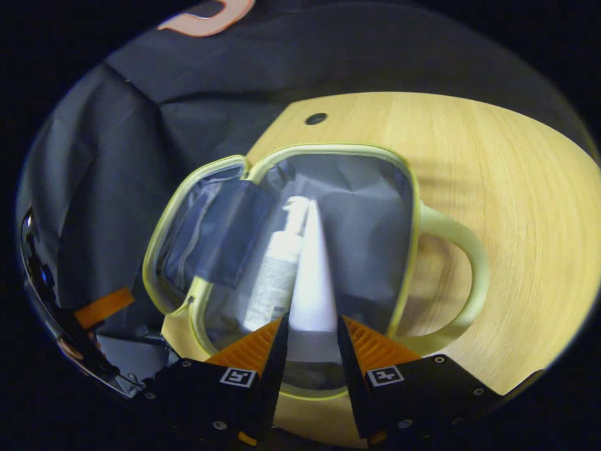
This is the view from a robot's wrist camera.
Let me know the depth of point 175,149. Reply in plain English.

Around 542 mm.

dist point 456,219 to point 355,108? Reply in plain English.

Around 331 mm.

What's the straight distance from point 452,132 over to point 326,297? Reply in plain English.

Roughly 343 mm in a straight line.

dist point 175,149 to point 234,268? Reply in plain English.

Best guess: 588 mm.

What's the range from the camera to point 355,108? Reply in plain English.

It's roughly 351 mm from the lens.

How far back is point 452,132 relative to point 326,297, as seen by the camera? Reply in plain English.

By about 90 mm.

Of point 186,271 and point 234,268, which is a longer way from the camera? Reply in plain English.

Point 186,271.

